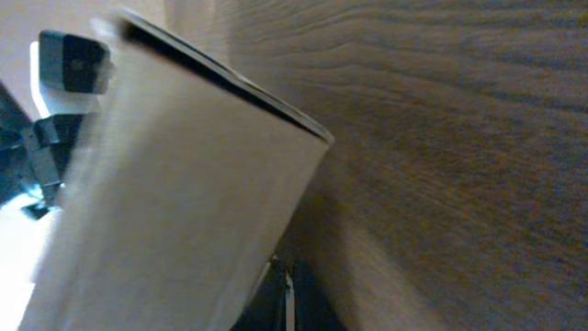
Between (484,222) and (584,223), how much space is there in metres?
0.019

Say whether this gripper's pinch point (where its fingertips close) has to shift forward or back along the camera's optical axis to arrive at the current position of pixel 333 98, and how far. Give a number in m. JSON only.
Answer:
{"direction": "forward", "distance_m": 0.030}

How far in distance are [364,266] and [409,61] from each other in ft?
0.260

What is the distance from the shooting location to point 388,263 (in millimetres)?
107

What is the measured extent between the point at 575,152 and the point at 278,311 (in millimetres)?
66

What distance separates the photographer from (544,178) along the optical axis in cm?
6.1

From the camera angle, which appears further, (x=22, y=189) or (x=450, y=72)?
(x=22, y=189)

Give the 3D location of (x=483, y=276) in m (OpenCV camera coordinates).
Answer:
(0.049, 0.028, 0.075)

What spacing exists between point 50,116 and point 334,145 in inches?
8.41

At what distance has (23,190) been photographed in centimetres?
24.8

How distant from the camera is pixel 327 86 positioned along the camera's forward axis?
12.8cm

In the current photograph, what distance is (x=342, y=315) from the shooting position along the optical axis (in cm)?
14.2

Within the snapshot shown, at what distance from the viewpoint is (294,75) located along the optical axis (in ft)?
0.505

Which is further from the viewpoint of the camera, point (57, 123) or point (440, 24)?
point (57, 123)

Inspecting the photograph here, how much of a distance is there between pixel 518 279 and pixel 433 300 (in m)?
0.029

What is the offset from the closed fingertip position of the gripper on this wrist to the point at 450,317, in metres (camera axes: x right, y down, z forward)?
(0.047, 0.010, -0.009)

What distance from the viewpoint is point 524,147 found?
0.063 meters

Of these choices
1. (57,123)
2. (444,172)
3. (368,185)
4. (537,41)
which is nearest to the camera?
(537,41)

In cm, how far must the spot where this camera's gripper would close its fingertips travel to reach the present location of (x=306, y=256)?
7.7

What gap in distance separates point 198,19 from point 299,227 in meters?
0.306

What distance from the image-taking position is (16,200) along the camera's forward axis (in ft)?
0.844

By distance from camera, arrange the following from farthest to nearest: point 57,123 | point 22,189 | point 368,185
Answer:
point 22,189 → point 57,123 → point 368,185

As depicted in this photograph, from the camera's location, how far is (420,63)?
8.4cm

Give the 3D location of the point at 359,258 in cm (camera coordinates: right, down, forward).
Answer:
(2.8, 3.9, 12.3)

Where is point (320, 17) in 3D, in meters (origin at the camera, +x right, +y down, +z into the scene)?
(0.012, -0.062, 0.126)

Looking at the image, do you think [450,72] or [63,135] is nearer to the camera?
[450,72]

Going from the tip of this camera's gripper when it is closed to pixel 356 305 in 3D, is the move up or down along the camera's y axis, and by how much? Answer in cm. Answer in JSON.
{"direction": "down", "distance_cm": 2.7}
